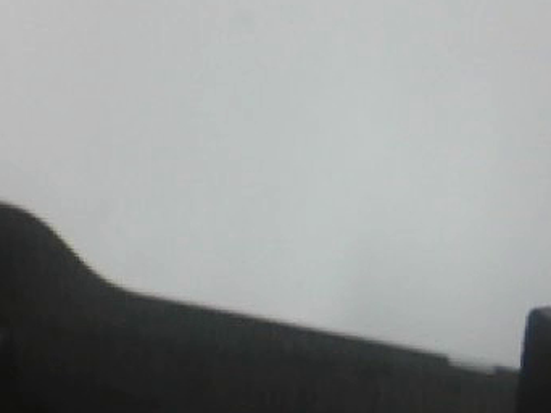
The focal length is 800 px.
Operator: In this picture, how far from the camera is pixel (153, 158) (cm)? Answer in a sentence.
Robot: The camera is 31.8 cm from pixel (153, 158).
Operator: Depth of pixel (285, 284) from the viewer (cm)? Tell me briefly.
Robot: 30.9 cm or so.
Operator: the depth at pixel (62, 2) (cm)? Answer in a sentence.
Robot: It's about 32.8 cm away.
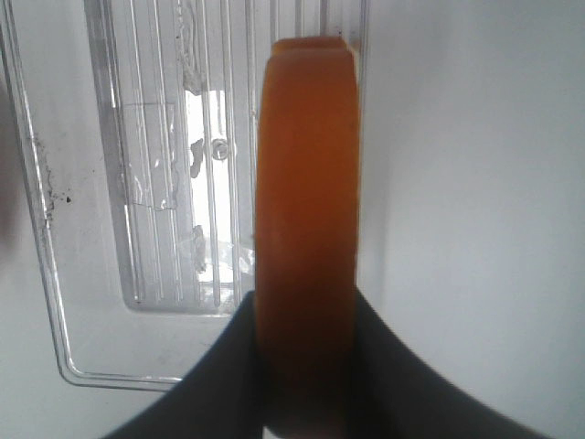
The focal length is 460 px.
Operator: In this picture, how far from the camera is pixel (204, 77) (cm)? Answer in a sentence.
Robot: The camera is 21.3 cm from pixel (204, 77).
Operator: Depth of pixel (222, 94) from the viewer (cm)? Tell me briefly.
Robot: 21.5 cm or so.
Operator: the depth at pixel (37, 198) (cm)? Answer in a sentence.
Robot: It's about 24.1 cm away.
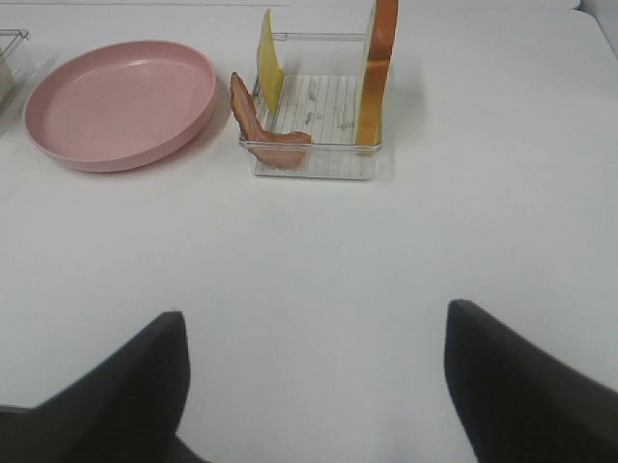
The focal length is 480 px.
Operator: In this picture, how far from the camera is pixel (368, 320) (cm)? Answer in a sentence.
Robot: The camera is 37.6 cm from pixel (368, 320).
Operator: Depth of pixel (136, 367) from the viewer (cm)? Tell me briefly.
Robot: 8.9 cm or so.
Operator: the depth at pixel (553, 287) (cm)? Answer in a sentence.
Robot: It's about 38.7 cm away.
